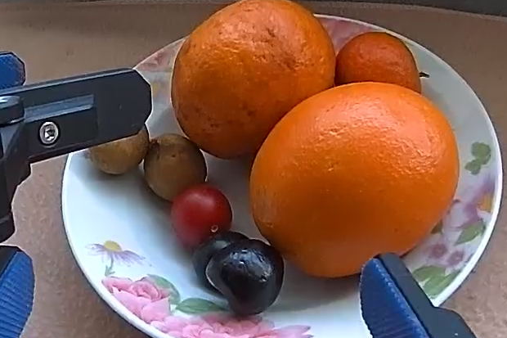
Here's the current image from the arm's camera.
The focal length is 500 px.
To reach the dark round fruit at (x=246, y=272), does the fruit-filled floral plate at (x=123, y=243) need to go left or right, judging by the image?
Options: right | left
right
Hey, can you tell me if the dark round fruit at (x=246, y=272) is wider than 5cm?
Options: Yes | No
No
